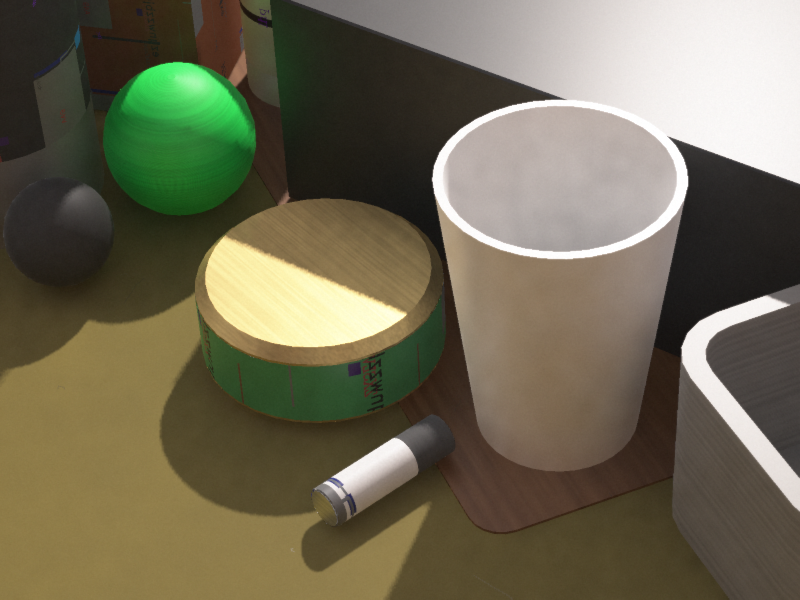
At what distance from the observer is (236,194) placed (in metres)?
0.826

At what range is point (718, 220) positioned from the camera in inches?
27.45

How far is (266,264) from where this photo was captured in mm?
739

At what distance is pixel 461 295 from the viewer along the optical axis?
67.2cm

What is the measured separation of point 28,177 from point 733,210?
26.2 centimetres

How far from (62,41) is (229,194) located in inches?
3.30

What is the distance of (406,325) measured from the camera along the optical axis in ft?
2.348

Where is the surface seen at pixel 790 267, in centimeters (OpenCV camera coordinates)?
(12.5, -1.0, 69.1)

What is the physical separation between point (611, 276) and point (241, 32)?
0.296m

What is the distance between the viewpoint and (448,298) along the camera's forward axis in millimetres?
775

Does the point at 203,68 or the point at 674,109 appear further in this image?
the point at 203,68

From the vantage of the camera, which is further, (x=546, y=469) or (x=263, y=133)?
(x=263, y=133)

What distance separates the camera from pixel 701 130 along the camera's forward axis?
691 mm

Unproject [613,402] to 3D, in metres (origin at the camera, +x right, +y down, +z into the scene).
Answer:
(0.068, 0.033, 0.690)

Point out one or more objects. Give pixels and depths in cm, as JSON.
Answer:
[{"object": "battery", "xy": [383, 470], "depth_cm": 69.5}, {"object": "ball", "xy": [179, 138], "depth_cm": 77.8}]

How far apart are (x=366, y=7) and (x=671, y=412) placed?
0.175m

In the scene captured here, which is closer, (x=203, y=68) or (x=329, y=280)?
(x=329, y=280)

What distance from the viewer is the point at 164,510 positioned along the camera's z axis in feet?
2.311
